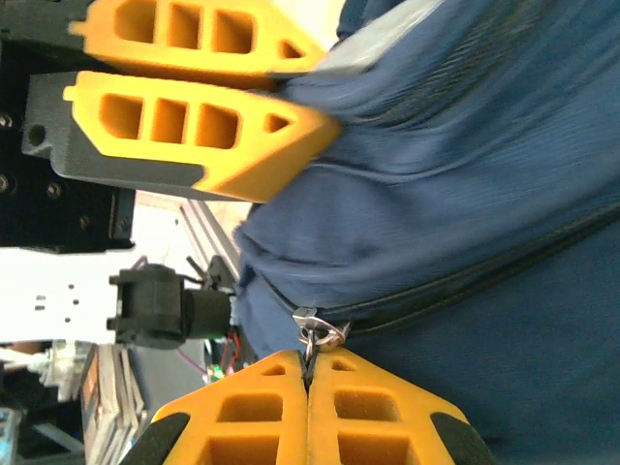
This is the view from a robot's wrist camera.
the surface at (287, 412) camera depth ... 0.064 m
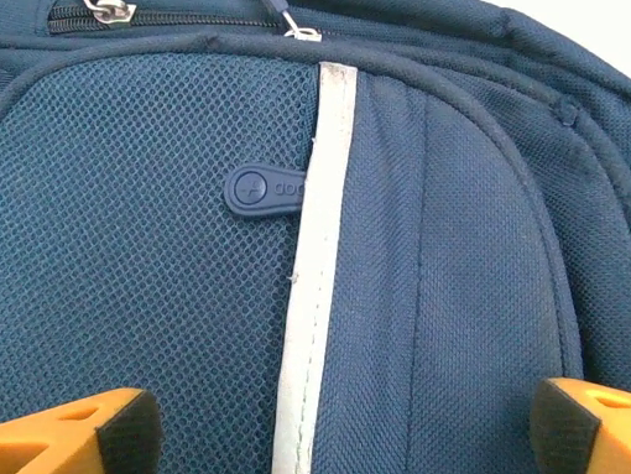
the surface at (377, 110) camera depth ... 0.117 m
